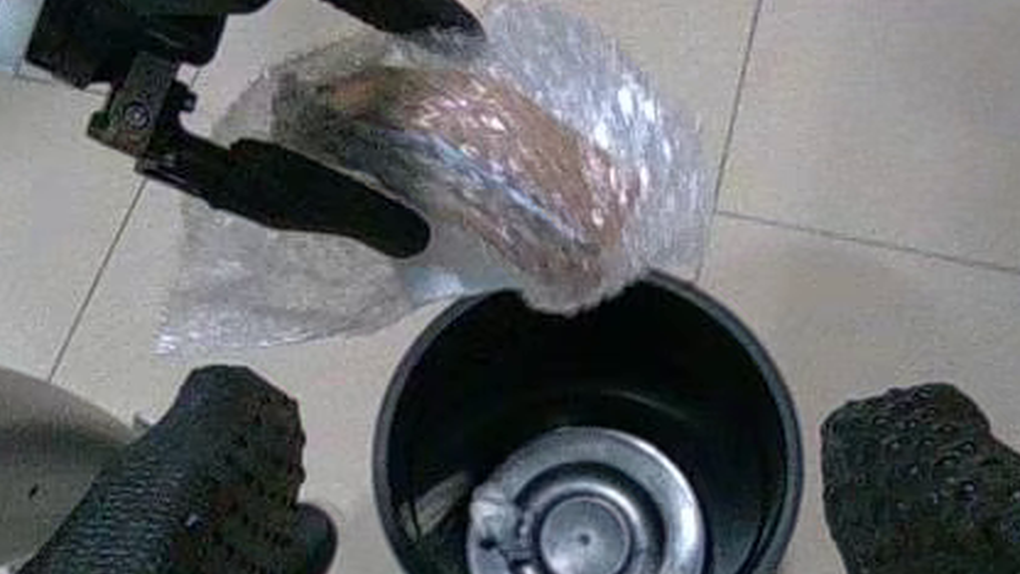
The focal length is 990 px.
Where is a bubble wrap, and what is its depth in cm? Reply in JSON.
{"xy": [560, 180], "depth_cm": 30.6}
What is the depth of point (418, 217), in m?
0.319
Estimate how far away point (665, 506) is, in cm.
74.7
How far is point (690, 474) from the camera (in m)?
0.742
